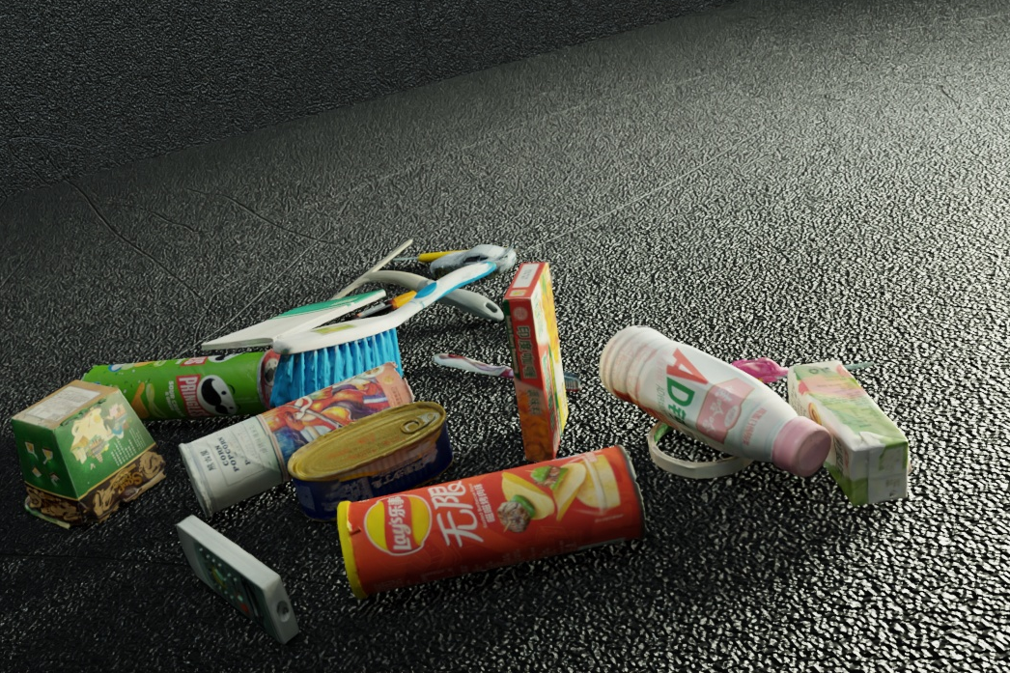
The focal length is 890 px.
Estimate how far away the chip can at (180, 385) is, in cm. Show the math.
Edge pixels: (82, 380), (277, 363)
Real size across the line of sight ~ 21.8 cm
Size in pixels = sqrt((277 - 82)**2 + (380 - 363)**2) = 196 px
Depth = focal length * real size / size in pixels = 890 * 21.8 / 196 = 99.0 cm
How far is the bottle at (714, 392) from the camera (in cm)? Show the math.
Edge pixels: (604, 348), (828, 455)
Real size across the line of sight ~ 19.8 cm
Size in pixels = sqrt((828 - 604)**2 + (455 - 348)**2) = 248 px
Depth = focal length * real size / size in pixels = 890 * 19.8 / 248 = 71.1 cm
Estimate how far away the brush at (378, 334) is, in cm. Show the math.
Edge pixels: (273, 349), (497, 262)
Real size across the line of sight ~ 26.1 cm
Size in pixels = sqrt((497 - 273)**2 + (349 - 262)**2) = 240 px
Depth = focal length * real size / size in pixels = 890 * 26.1 / 240 = 96.8 cm
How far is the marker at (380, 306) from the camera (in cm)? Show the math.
Edge pixels: (351, 318), (416, 292)
Real size across the line of sight ~ 9.0 cm
Size in pixels = sqrt((416 - 351)**2 + (318 - 292)**2) = 70 px
Depth = focal length * real size / size in pixels = 890 * 9.0 / 70 = 114.4 cm
